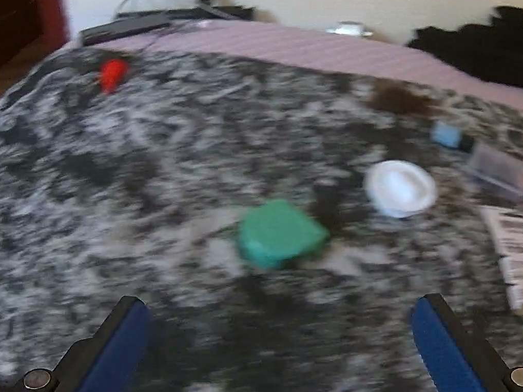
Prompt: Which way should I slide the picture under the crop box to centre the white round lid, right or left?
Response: left

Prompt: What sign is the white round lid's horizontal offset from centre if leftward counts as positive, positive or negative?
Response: negative

